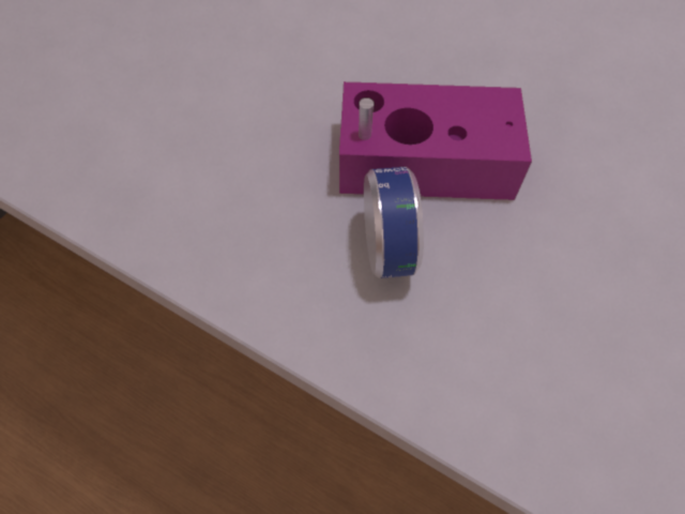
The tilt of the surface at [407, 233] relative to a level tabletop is 44 degrees.
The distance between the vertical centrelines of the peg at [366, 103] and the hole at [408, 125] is 3.9 centimetres.
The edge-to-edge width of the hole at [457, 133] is 1.6 centimetres.
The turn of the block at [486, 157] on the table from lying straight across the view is 3 degrees.
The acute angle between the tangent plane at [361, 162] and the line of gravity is 0 degrees.
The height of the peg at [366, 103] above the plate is 3.6 centimetres.
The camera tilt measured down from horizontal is 60 degrees.
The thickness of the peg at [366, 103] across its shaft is 1.1 centimetres.
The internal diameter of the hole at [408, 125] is 4.1 centimetres.
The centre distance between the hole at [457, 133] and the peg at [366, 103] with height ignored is 7.8 centimetres.
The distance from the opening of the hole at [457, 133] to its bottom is 1.1 centimetres.
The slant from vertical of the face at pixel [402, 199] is 80 degrees.
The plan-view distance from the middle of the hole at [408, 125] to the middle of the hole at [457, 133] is 4.1 centimetres.
